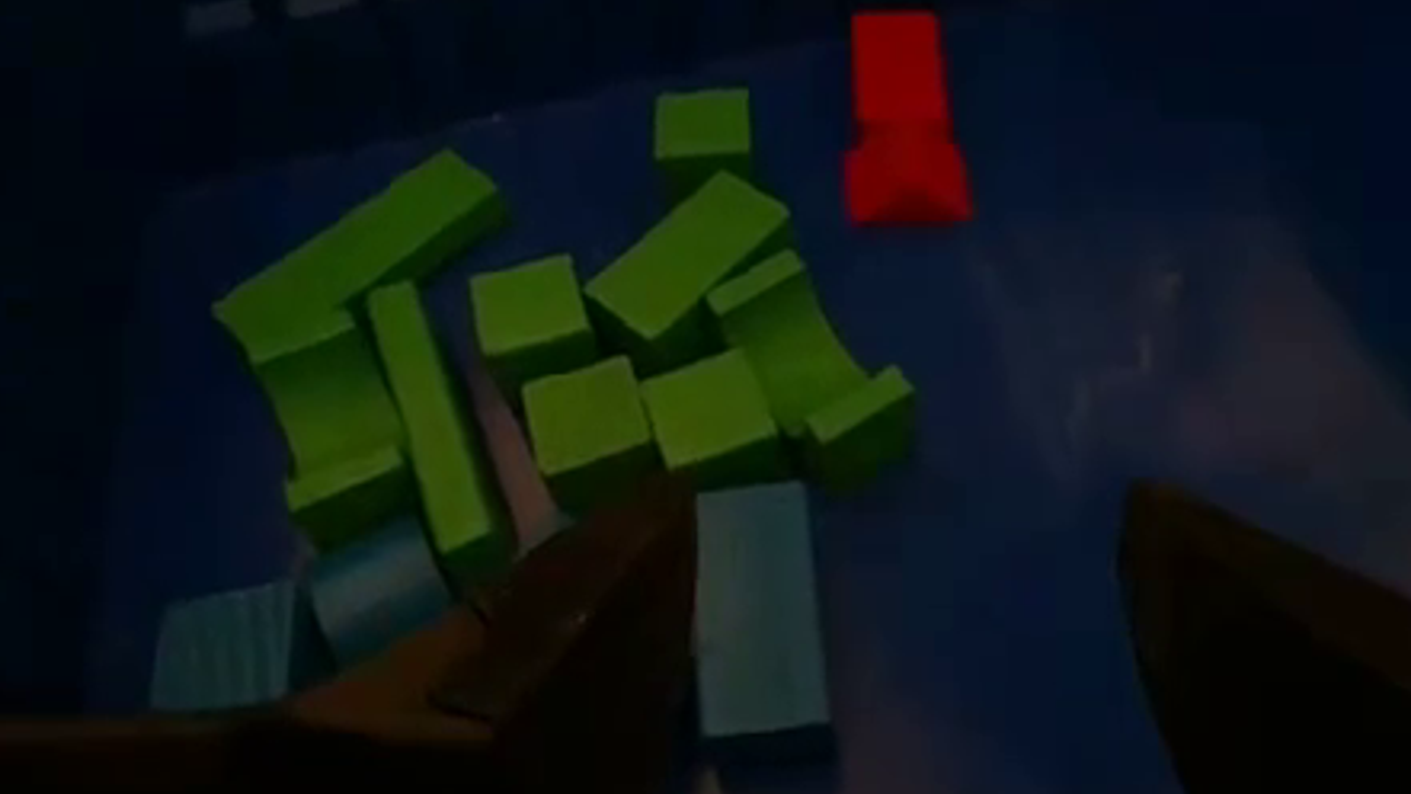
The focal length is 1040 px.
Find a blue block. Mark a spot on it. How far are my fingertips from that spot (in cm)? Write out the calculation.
Where the fingertips would meet: pixel (891, 513), depth ≈ 10.9 cm
Blue block: pixel (756, 600), depth ≈ 23.7 cm
Forward = object depth - fingertip depth = 23.7 - 10.9 = 12.8 cm
Right of the fingertips ≈ -1.8 cm
Down from the fingertips ≈ 4.2 cm
Distance = √(forward² + right² + down²) = √(12.8² + (-1.8)² + 4.2²) = 13.6 cm
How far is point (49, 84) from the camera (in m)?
0.309
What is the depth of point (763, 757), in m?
0.235
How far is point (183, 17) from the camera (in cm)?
33.3
